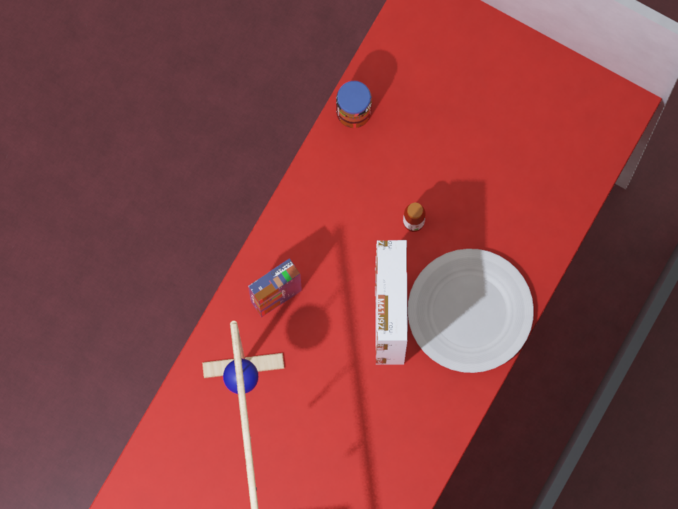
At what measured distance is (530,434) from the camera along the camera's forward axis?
605.7cm

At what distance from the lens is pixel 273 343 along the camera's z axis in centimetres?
528.9

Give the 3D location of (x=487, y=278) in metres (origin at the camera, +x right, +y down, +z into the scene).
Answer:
(0.298, 0.047, 5.310)

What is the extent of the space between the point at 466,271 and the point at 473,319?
98 mm

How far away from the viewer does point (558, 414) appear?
6066 millimetres

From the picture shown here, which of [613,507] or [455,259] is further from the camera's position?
[613,507]

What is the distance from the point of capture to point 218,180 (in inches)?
243.21

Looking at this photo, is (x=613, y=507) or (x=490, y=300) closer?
(x=490, y=300)

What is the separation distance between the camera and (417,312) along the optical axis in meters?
5.288

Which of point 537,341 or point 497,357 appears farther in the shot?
point 537,341

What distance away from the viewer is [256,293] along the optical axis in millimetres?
5131

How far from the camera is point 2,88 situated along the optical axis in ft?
20.417

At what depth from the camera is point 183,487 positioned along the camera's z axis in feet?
17.165

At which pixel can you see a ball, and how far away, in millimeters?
[247, 375], 4911 millimeters

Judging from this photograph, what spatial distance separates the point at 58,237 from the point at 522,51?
1318 millimetres

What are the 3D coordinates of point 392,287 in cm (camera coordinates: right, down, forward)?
(10.1, 6.2, 502.5)

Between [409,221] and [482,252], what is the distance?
0.167 m

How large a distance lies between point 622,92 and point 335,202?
0.627 m
